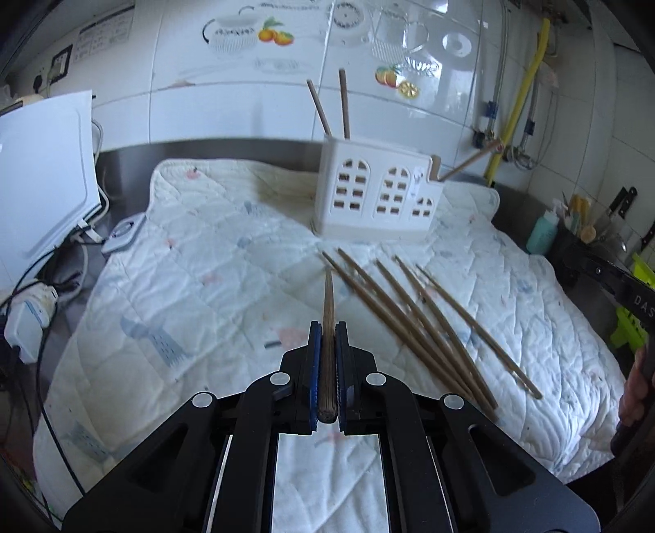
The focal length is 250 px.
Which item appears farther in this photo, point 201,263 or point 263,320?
point 201,263

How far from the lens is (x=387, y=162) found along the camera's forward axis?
0.31 metres

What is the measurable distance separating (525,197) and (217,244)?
31.46 inches

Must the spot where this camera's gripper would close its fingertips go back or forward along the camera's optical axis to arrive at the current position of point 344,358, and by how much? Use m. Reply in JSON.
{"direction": "back", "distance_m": 0.042}

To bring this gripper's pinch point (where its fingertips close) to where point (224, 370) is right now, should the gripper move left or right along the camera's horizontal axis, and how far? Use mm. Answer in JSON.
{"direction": "left", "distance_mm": 81}

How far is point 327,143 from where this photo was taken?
0.30 meters

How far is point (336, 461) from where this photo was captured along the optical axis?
129mm

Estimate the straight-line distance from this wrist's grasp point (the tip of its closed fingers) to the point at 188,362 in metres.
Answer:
0.12

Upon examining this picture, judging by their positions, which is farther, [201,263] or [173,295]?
[201,263]

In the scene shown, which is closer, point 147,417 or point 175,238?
point 147,417

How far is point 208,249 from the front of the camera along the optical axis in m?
0.29

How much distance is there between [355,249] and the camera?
0.35 m

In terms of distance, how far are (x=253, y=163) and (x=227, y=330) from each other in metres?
0.32

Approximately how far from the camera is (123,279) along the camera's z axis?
8.55 inches

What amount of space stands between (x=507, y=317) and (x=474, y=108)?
46.6 centimetres

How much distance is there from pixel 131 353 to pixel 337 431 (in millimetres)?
178

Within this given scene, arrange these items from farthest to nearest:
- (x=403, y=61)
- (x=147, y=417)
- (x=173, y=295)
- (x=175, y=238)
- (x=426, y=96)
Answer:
(x=426, y=96) → (x=403, y=61) → (x=175, y=238) → (x=173, y=295) → (x=147, y=417)

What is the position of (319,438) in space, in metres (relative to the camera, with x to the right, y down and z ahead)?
(-0.007, 0.117, 0.141)

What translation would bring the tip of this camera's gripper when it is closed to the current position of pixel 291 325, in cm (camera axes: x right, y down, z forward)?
(-3.5, 2.0, 9.0)

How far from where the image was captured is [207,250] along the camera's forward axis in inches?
11.54

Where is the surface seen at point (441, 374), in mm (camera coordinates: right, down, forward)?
(99, 97, 195)

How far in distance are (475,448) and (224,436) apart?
0.07m

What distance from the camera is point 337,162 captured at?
0.30 m

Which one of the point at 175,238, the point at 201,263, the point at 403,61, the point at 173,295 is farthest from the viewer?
the point at 403,61

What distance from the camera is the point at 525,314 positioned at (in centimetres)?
27.8

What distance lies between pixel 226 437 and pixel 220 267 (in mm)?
236

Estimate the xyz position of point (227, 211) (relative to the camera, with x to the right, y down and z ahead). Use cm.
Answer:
(-16.9, -8.8, 38.5)
